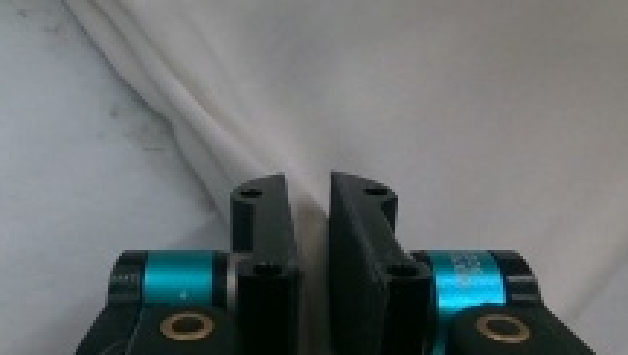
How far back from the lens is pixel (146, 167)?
Around 11.8 cm.

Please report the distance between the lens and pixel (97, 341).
Around 7.3 cm.

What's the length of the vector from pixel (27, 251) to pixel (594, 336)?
Around 10.3 cm.

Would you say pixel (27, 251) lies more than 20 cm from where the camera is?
No.

